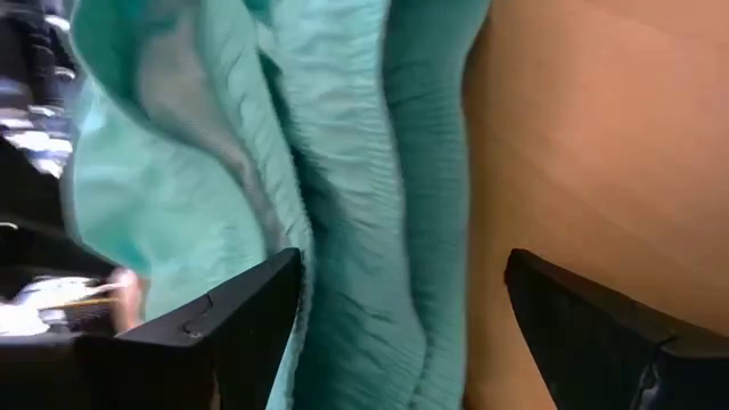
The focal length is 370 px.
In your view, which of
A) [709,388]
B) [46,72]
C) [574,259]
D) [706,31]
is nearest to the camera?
[709,388]

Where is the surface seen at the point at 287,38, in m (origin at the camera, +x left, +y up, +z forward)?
(0.025, 0.052, 0.113)

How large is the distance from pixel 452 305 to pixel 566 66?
0.248 feet

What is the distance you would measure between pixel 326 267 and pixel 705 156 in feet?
0.330

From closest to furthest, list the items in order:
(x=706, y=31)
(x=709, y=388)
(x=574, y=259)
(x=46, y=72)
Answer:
(x=709, y=388) → (x=706, y=31) → (x=574, y=259) → (x=46, y=72)

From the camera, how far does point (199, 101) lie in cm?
15.1

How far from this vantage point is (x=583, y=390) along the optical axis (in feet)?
0.251

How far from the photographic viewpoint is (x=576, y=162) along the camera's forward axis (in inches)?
3.68

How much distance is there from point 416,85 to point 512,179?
0.040 meters

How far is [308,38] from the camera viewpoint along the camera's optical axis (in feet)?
0.357

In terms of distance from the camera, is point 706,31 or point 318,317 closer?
point 706,31

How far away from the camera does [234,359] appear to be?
6.5 cm

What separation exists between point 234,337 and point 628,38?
0.104m

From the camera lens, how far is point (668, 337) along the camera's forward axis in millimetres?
60

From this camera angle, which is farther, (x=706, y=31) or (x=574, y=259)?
(x=574, y=259)

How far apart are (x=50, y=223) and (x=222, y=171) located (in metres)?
0.135

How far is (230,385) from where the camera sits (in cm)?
6.5

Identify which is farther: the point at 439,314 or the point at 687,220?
the point at 439,314

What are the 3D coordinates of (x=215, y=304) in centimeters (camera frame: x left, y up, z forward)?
(3.0, -1.9, 7.3)

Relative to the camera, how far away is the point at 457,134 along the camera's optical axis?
0.110 metres

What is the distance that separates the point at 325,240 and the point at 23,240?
0.806 ft

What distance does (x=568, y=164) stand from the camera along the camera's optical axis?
95 mm

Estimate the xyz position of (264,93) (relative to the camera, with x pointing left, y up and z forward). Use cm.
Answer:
(3.5, 3.9, 12.4)
